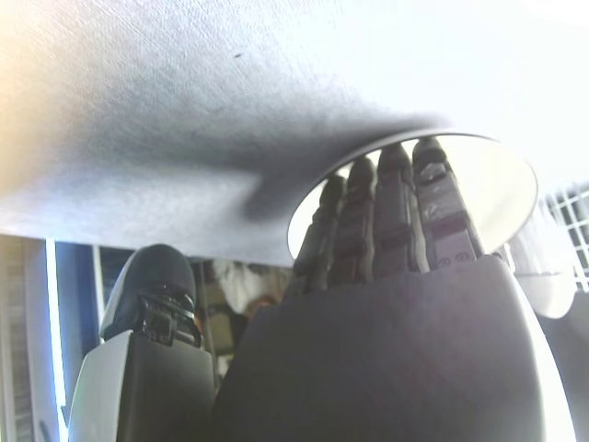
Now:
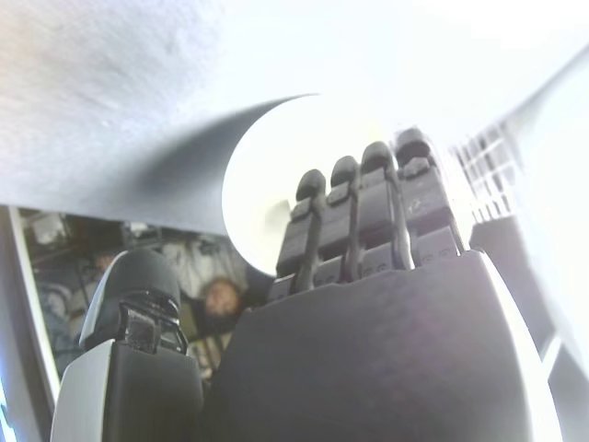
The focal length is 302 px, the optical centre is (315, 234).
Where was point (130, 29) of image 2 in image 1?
[282, 106]
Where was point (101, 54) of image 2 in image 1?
[242, 128]
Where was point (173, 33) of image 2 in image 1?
[324, 109]
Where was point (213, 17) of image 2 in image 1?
[373, 95]
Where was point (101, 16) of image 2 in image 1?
[258, 93]
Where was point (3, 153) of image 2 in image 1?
[112, 207]
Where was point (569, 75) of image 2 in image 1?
out of view
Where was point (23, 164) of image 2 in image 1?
[128, 216]
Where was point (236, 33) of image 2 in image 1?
[388, 108]
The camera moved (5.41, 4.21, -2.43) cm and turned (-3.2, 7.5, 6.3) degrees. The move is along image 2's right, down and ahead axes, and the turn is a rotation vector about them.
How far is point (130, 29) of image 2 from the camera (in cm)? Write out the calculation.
Same point in image 1: (282, 106)
Lens distortion: small
Corrected for the turn = (282, 106) rotated by (3.2, -7.5, -6.3) degrees = (224, 89)
Parallax in x = 224 - 130 = 94 px
Pixels from centre = 224 - 315 = -91 px
Depth = (focal length * move right - pixels from centre * move ahead) / parallax = (302 * 5.41 - (-91) * (-2.43)) / 94 = (1633.82 - 221.13) / 94 = 1412.69 / 94 = 15.0 cm
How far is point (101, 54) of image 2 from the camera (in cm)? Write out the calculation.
Same point in image 1: (242, 128)
Lens distortion: small
Corrected for the turn = (242, 128) rotated by (3.2, -7.5, -6.3) degrees = (183, 115)
Parallax in x = 183 - 101 = 82 px
Pixels from centre = 183 - 315 = -132 px
Depth = (focal length * move right - pixels from centre * move ahead) / parallax = (302 * 5.41 - (-132) * (-2.43)) / 82 = (1633.82 - 320.76) / 82 = 1313.06 / 82 = 16.0 cm
